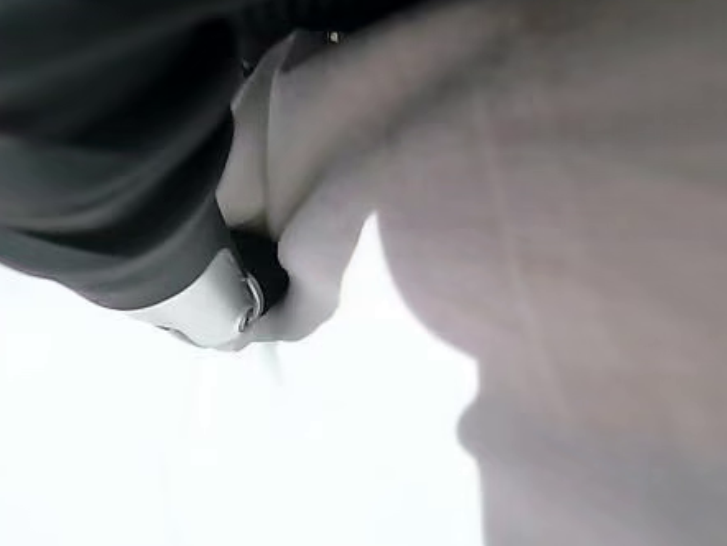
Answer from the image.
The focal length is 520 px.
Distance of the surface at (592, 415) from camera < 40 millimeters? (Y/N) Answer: N.
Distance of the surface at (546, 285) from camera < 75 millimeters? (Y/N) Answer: N.
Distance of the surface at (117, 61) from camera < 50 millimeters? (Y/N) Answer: N.
